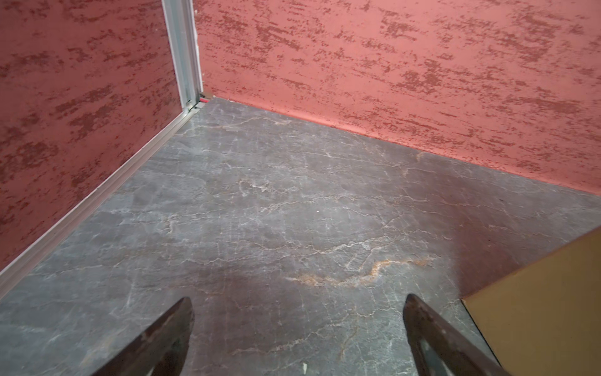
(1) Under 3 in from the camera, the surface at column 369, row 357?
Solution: No.
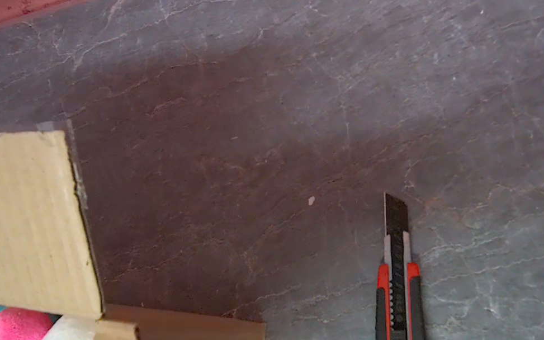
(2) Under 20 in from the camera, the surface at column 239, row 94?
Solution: Yes.
